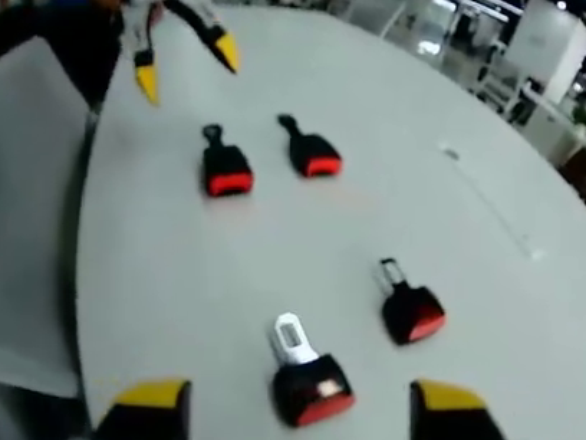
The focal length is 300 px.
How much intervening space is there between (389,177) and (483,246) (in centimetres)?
17.2

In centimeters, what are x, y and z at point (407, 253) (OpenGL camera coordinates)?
(13.2, -3.6, -33.1)

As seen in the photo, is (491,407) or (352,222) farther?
(352,222)

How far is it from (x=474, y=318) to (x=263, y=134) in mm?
374

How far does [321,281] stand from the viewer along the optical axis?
0.283 metres

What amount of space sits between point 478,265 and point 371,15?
1.721 meters

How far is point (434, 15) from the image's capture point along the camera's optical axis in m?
3.283

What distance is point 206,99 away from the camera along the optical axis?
0.492m

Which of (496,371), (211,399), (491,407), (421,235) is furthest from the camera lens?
(421,235)

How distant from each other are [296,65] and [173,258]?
0.624 meters

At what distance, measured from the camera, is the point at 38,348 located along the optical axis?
15.3 cm

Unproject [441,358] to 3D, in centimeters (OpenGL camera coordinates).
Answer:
(14.7, -13.0, -24.8)

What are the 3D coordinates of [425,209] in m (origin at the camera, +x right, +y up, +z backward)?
(0.186, 0.019, -0.397)

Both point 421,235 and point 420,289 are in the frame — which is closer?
point 420,289

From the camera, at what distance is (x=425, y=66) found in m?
1.109

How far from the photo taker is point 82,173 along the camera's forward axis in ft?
1.169

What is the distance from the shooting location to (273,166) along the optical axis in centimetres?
38.9

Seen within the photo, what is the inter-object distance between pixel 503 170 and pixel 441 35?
3.963m

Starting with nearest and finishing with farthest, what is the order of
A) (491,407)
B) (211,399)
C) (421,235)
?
1. (211,399)
2. (491,407)
3. (421,235)

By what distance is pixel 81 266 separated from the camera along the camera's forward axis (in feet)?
0.781

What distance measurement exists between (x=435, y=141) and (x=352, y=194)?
0.320 metres

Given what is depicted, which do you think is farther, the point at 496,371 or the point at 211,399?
the point at 496,371

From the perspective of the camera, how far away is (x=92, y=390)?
0.168 metres
